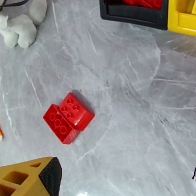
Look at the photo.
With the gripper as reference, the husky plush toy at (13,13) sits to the left.
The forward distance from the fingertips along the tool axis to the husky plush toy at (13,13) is 31.0 cm.
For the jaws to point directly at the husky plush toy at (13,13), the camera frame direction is up.
